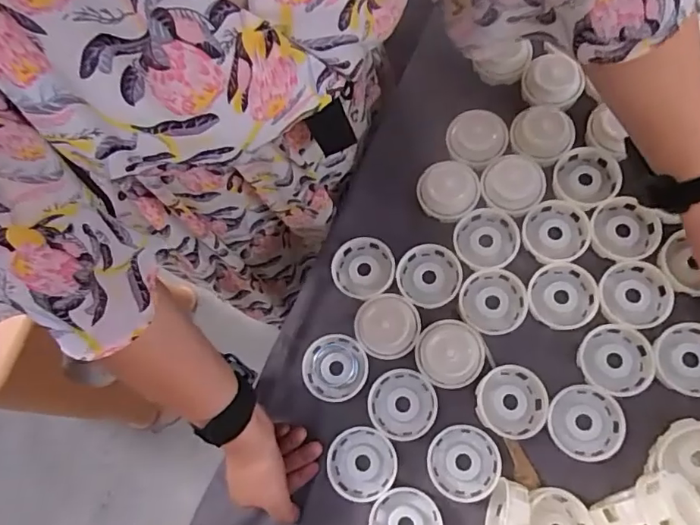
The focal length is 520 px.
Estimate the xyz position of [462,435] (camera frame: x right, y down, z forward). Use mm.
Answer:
(101, 156, 464)

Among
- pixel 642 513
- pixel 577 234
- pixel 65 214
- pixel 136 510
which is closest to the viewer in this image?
pixel 65 214

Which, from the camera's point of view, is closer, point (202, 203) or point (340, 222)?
point (202, 203)

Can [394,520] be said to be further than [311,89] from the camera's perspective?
Yes

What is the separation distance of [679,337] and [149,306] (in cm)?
44.4

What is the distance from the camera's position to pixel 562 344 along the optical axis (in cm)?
47.2

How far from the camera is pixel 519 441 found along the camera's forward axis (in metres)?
0.452

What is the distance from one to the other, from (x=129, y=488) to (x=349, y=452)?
0.812 metres

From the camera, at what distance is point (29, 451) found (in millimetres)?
1066

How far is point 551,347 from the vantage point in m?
0.474

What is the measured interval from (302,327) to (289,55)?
0.962 feet

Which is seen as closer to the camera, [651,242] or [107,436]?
[651,242]

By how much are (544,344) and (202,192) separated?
1.122ft

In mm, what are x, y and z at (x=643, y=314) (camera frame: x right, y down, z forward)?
(268, 47, 468)

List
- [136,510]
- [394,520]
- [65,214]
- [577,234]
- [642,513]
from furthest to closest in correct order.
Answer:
1. [136,510]
2. [577,234]
3. [394,520]
4. [642,513]
5. [65,214]

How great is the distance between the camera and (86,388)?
0.947 metres

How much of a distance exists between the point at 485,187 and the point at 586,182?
0.319ft

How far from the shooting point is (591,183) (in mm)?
503

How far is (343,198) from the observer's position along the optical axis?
22.83 inches

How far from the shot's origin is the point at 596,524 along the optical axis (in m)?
0.407

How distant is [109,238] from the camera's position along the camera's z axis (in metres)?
0.321

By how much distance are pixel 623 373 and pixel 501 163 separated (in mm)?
222

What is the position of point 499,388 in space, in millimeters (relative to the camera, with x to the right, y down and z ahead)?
(132, 111, 456)
